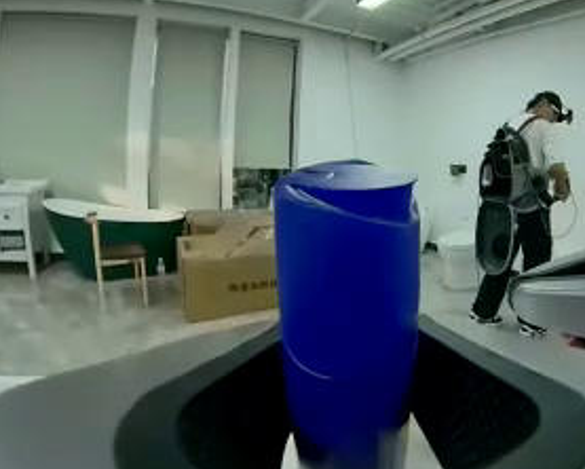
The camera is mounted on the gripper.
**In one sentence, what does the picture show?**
A blue cylindrical object is held up close by a dark gripper in a white room with a bathtub, a chair, a cardboard box and a person wearing a backpack.

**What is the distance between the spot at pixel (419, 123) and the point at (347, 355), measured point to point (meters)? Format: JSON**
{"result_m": 4.39}

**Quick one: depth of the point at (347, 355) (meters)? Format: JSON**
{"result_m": 0.08}

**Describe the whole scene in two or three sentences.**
A shiny blue cylindrical object stands upright close to the camera, between dark gripper parts. Behind it is a bright room with tall windows covered by shades, a dark green and white bathtub, a wooden chair and a cardboard box. On the right, a person wearing a cap and a backpack stands near the white wall.

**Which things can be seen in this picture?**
Blue cylinder, cardboard box, chair, bathtub, white cabinet, windows, person with backpack

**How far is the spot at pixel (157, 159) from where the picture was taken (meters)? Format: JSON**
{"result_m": 3.49}

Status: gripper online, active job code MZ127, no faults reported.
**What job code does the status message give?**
MZ127

